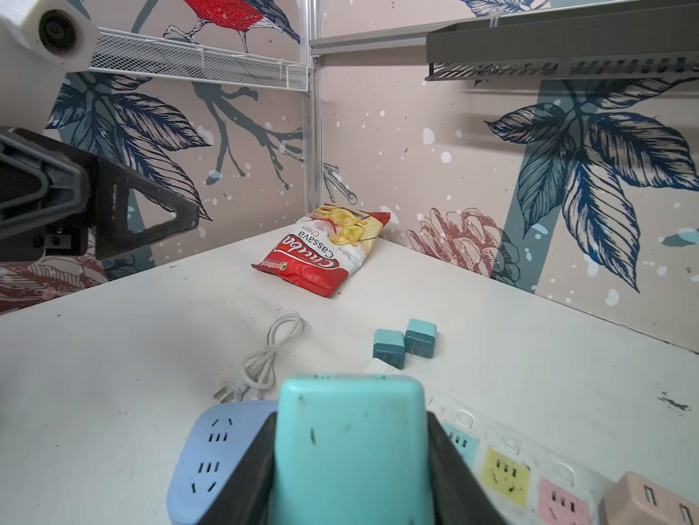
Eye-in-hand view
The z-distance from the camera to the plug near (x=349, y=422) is 3.0 in.
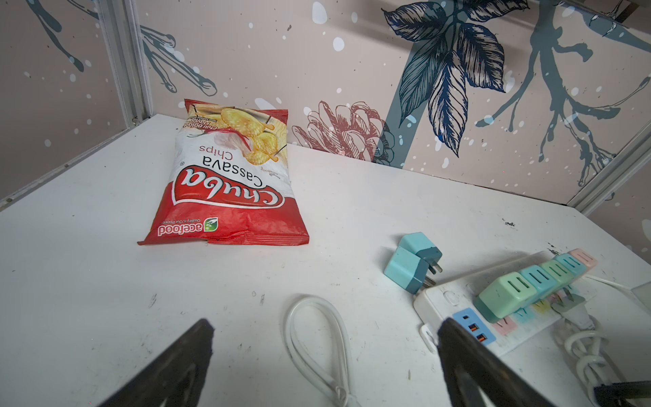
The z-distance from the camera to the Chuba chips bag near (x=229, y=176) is 12.1 in.
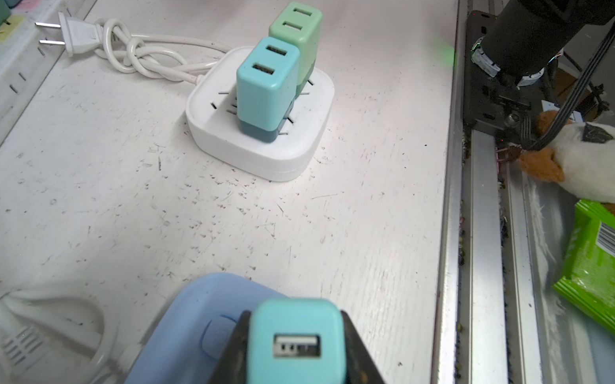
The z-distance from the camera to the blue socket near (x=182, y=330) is 5.4 in.
